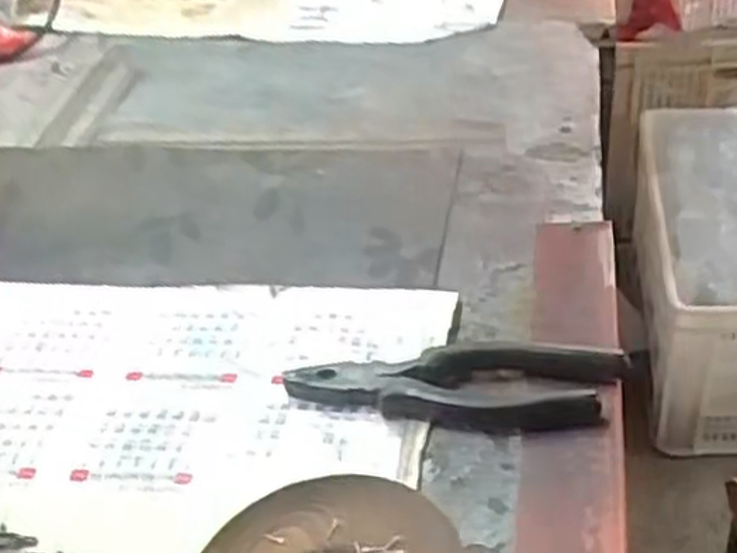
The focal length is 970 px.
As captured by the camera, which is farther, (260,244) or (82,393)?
(260,244)

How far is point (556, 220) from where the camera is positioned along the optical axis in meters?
0.603

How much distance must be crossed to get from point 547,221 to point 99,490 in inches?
12.04

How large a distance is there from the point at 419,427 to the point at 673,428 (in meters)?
0.863

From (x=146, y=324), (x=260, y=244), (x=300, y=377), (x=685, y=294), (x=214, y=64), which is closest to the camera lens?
(x=300, y=377)

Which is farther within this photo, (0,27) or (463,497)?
(0,27)

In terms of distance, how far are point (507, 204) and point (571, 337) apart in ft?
0.407

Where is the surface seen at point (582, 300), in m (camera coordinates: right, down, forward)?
(0.124, 0.014, 0.547)

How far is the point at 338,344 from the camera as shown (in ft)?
1.747

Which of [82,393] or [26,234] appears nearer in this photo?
[82,393]

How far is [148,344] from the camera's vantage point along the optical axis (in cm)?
56.1

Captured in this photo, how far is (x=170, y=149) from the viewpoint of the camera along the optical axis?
0.746 meters

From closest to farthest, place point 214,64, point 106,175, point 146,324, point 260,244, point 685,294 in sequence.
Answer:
point 146,324, point 260,244, point 106,175, point 214,64, point 685,294

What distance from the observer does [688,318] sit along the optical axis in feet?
3.657

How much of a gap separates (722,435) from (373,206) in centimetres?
79.8

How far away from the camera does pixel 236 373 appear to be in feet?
1.735

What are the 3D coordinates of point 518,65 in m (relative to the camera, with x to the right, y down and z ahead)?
(0.121, -0.166, 0.783)

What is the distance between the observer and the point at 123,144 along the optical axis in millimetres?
757

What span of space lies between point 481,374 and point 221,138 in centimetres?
33.8

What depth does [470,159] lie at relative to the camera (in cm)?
66.9

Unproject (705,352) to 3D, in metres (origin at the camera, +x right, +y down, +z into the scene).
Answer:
(0.415, 0.092, 1.149)

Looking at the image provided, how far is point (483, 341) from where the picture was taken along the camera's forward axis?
515mm

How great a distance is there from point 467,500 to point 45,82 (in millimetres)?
575
